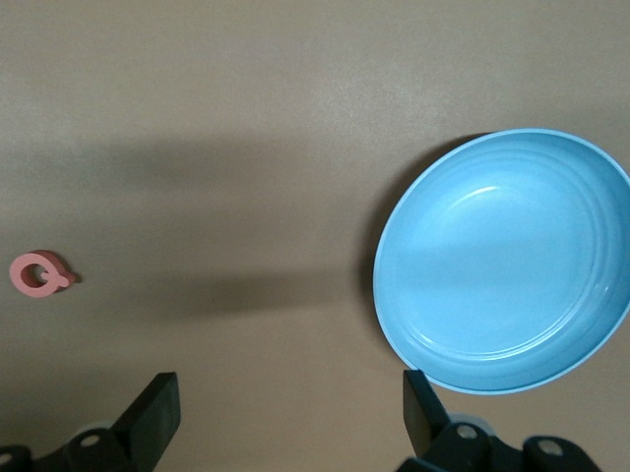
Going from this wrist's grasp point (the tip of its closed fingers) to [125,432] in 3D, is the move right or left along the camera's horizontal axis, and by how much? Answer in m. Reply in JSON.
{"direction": "left", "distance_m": 0.046}

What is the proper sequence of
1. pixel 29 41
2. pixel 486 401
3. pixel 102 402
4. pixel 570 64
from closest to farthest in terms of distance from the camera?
pixel 29 41 < pixel 570 64 < pixel 102 402 < pixel 486 401

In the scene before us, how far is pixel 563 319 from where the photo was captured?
11.79 inches

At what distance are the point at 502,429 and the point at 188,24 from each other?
400 mm

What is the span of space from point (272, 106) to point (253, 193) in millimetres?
60

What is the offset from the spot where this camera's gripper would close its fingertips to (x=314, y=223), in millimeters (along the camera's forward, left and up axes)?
(111, -9, 70)

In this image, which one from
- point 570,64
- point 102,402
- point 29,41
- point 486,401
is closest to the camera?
point 29,41

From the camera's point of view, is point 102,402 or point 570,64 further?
point 102,402

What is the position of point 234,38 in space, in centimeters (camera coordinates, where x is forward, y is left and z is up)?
(24.2, 5.3, 12.7)

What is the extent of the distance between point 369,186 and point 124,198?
0.17 meters

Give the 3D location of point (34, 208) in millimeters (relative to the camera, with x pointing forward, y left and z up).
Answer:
(259, 194, 20)

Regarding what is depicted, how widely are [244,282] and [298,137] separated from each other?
0.11 metres

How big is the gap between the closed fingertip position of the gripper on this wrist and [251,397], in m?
0.16

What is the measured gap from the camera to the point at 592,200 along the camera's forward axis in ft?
0.90

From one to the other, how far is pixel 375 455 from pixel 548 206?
249mm

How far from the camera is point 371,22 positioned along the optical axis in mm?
245

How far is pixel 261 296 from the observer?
11.24 inches

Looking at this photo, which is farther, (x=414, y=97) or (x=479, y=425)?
(x=479, y=425)

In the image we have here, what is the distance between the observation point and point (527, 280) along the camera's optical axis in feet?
0.96

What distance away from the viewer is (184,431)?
310 mm

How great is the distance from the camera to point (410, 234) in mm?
275

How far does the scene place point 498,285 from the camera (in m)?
0.29

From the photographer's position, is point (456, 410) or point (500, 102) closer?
point (500, 102)

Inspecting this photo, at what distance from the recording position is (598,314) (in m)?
0.29

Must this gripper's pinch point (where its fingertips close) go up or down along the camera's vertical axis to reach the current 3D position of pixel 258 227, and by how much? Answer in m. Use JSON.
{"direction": "up", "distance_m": 0.067}

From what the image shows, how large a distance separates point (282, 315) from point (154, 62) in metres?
0.19

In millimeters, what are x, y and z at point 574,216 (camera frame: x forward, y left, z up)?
(281, -191, 15)
